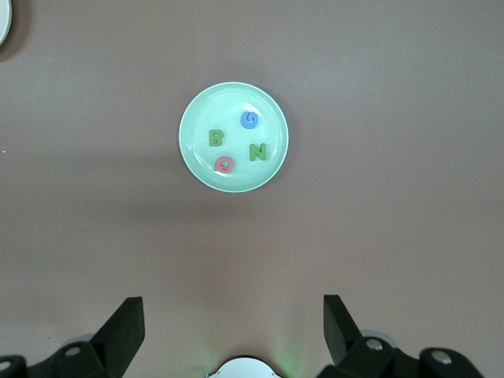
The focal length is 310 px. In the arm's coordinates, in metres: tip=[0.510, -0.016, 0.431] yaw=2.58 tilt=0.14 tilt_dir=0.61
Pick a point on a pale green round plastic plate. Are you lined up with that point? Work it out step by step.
Pale green round plastic plate: pixel (233, 137)
Spot straight below the gripper: (257, 167)
Error right in the image ≈ -0.044 m
Error up in the image ≈ 0.057 m
Image right, in the arm's axes = (cos(yaw), sin(yaw)) = (cos(2.58), sin(2.58)) = (-0.846, 0.533)
Image up, in the arm's axes = (-sin(yaw), cos(yaw)) = (-0.533, -0.846)
Move = error right × image right + error up × image up = -0.044 × (-0.846, 0.533) + 0.057 × (-0.533, -0.846) = (0.007, -0.072) m
New position = tip + move = (0.510, -0.016) + (0.007, -0.072) = (0.517, -0.088) m
Length of the move = √(0.007² + (-0.072)²) = 0.072 m
Lined up (within 0.02 m)? 0.072 ≥ 0.02, so no
